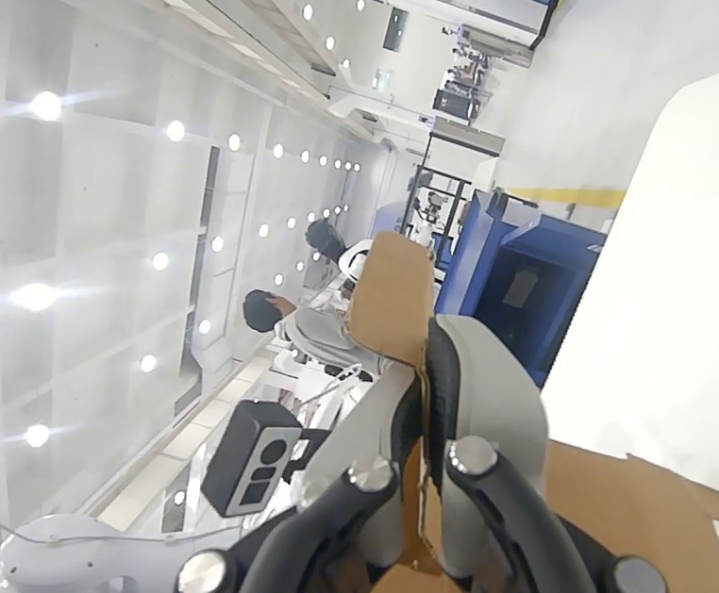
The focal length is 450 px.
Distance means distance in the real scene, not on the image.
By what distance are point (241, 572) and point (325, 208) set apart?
7276 mm

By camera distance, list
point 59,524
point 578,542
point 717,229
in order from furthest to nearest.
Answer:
point 59,524 > point 717,229 > point 578,542

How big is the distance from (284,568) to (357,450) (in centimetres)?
3.0

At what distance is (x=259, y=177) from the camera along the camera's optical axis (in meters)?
6.914

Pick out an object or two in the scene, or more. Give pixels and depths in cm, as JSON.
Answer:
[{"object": "carton", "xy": [398, 303], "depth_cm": 13.1}]

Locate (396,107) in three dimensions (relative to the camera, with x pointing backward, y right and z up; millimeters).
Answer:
(-7098, 652, 2843)

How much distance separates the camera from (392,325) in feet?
0.406

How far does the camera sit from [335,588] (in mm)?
73

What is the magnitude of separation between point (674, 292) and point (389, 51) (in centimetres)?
748.5

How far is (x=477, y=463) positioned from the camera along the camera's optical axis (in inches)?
3.10

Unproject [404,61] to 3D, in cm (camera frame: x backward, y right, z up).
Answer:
(-694.9, 73.9, 343.8)

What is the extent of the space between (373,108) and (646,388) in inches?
288.64

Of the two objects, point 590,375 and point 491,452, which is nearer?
point 491,452

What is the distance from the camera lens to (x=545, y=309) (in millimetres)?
1158

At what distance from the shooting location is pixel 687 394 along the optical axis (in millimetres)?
364

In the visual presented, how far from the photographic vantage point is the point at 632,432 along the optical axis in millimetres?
422

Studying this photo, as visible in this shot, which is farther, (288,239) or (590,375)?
(288,239)

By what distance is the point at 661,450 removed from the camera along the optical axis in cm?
37.1
